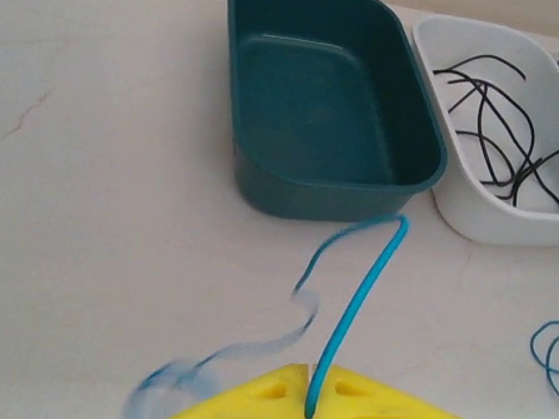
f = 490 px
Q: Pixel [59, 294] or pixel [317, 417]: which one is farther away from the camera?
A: pixel [59, 294]
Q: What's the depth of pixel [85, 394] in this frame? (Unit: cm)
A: 28.2
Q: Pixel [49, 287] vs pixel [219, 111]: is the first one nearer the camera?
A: yes
